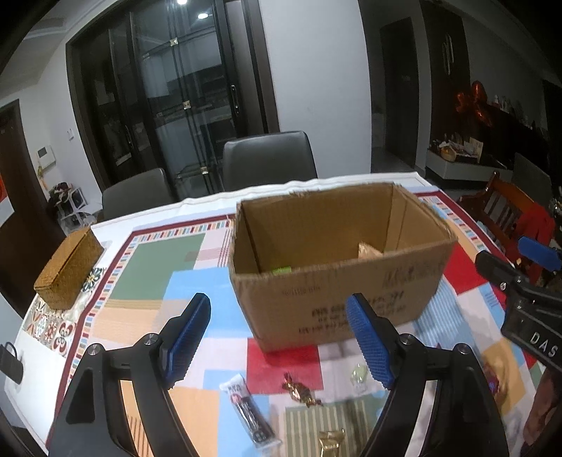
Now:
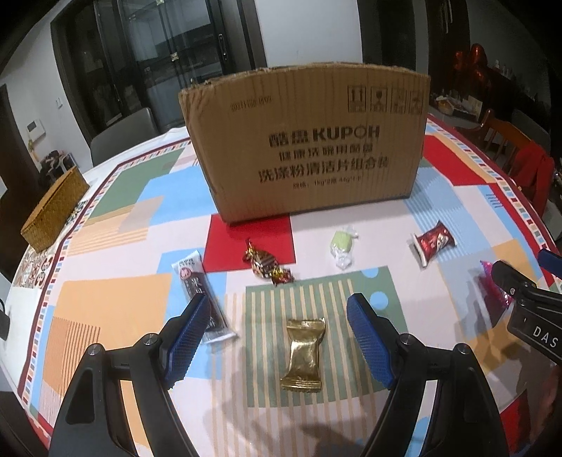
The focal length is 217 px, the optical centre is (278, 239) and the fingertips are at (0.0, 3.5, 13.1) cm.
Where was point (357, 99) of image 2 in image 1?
[392, 277]
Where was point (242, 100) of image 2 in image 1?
[293, 288]
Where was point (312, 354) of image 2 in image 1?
[335, 454]
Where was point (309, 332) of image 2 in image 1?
[333, 440]
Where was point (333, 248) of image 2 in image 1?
[353, 377]
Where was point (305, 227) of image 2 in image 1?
[330, 357]
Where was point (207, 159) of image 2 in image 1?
[256, 324]
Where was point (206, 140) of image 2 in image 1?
[256, 312]
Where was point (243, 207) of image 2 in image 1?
[281, 344]
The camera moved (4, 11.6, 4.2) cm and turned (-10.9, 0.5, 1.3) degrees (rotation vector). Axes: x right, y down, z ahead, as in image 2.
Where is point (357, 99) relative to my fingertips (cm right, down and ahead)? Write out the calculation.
Match in image 1: (392, 277)
Lens distortion: too large to triangulate
Depth ≈ 14.5 cm
Right of the camera ≈ 6.6 cm
Down from the camera ≈ -11.7 cm
Offset = (right, down, depth) - fingertips = (6.6, -11.7, 14.5) - (0.0, 3.5, 13.1) = (6.6, -15.2, 1.4) cm
Between the fingers? no
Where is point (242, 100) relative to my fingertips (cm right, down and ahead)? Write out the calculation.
Match in image 1: (293, 288)
Lens distortion: too large to triangulate
Depth ≈ 14.3 cm
Right of the camera ≈ -2.8 cm
Down from the camera ≈ -10.9 cm
Offset = (right, down, depth) - fingertips = (-2.8, -10.9, 14.3) - (0.0, 3.5, 13.1) = (-2.8, -14.4, 1.2) cm
Between the fingers? no
